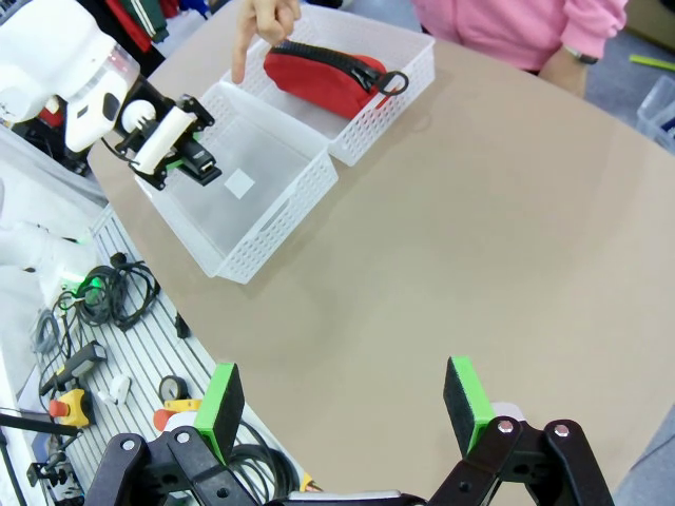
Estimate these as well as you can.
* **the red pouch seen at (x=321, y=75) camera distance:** 0.484m.
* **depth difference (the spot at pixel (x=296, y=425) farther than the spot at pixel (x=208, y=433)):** 0.315m.
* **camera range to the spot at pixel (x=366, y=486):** 0.363m.
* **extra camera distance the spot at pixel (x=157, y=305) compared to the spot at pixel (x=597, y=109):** 0.323m.
